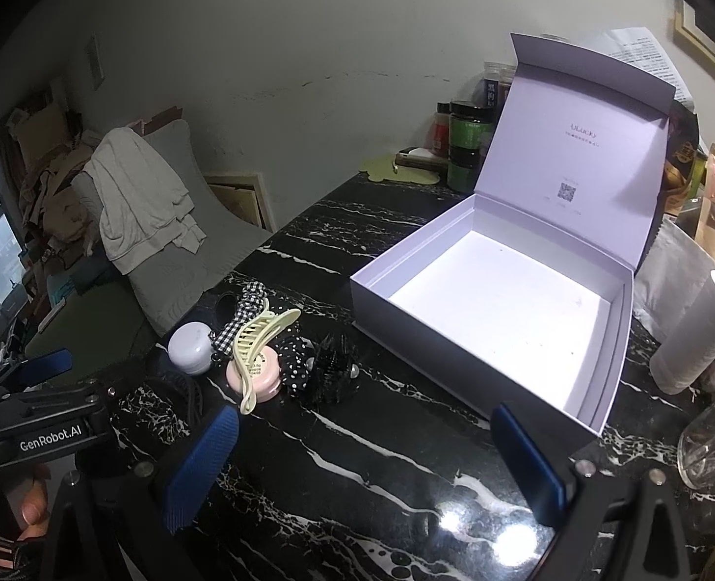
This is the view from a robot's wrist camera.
> What's the distance from my viewpoint to the point at <495, 486>?
about 16.2 cm
> What's the distance from my viewpoint to the point at <465, 91>?
about 46.6 cm
> What's the distance from my viewpoint to the black marble tabletop at <366, 506>?
about 16.4 cm
> What's the distance from my viewpoint to the point at <339, 246>?
about 38.5 cm
> What's the distance from my viewpoint to the point at <158, 349>?
about 28.3 cm
> What's the distance from my viewpoint to the point at <574, 150>?
about 26.1 cm
> Between the point at <403, 273> and the point at <596, 424>, which is at greater depth?
the point at <403, 273>
